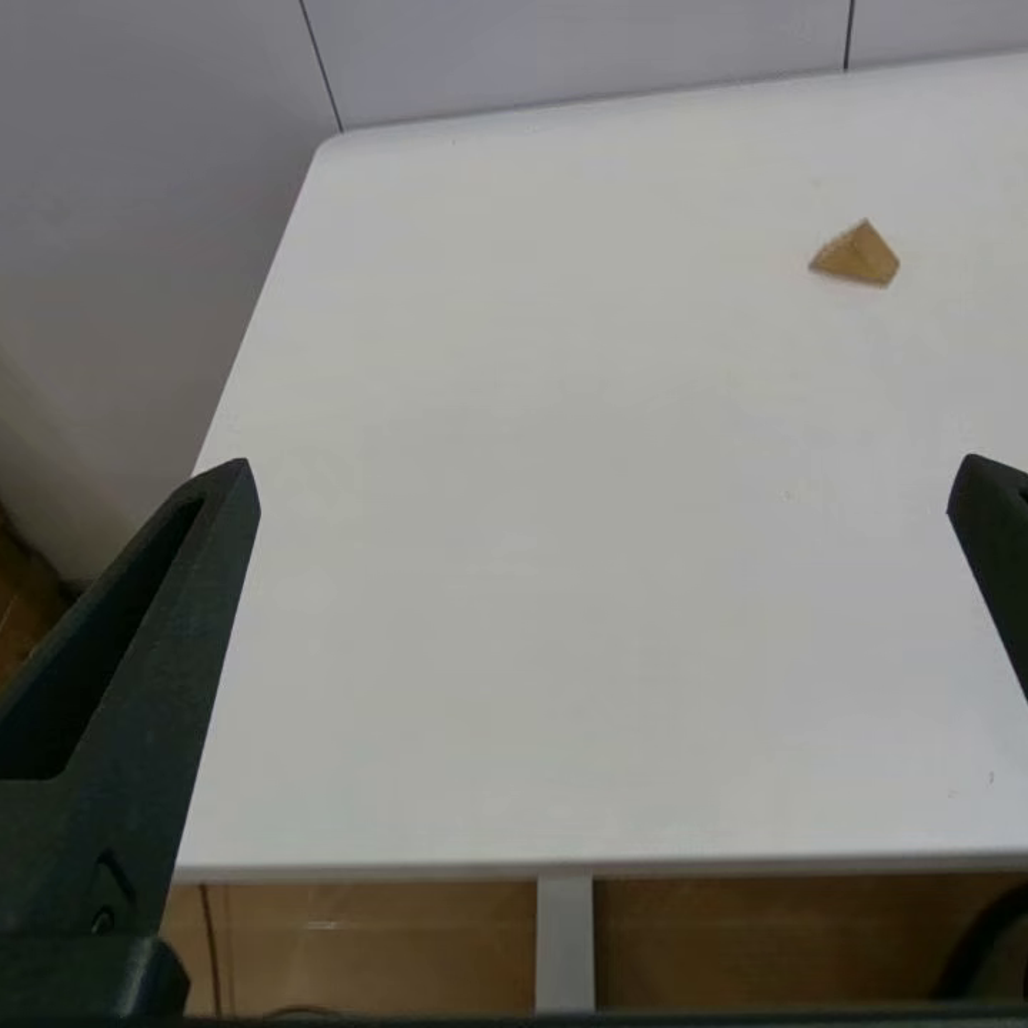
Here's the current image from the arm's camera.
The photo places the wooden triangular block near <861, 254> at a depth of 52.9 cm.
